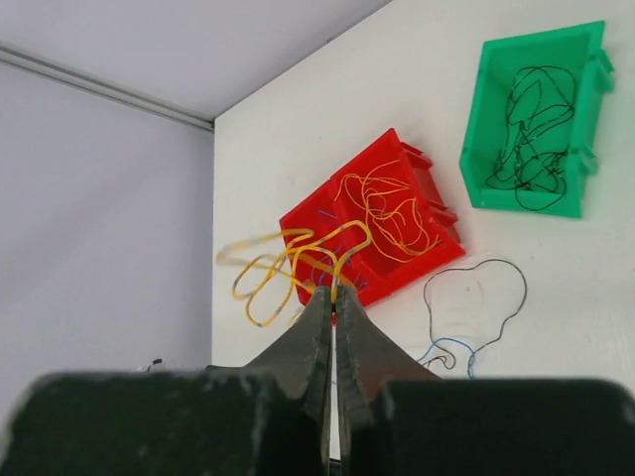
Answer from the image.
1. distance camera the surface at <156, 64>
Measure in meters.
roughly 0.852 m
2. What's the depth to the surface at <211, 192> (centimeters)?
roughly 106.9 cm
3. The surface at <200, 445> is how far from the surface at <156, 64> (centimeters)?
roughly 94.6 cm
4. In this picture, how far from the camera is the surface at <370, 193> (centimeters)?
roughly 60.5 cm
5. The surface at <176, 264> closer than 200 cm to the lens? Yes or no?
yes
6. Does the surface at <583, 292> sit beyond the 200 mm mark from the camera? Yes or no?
yes
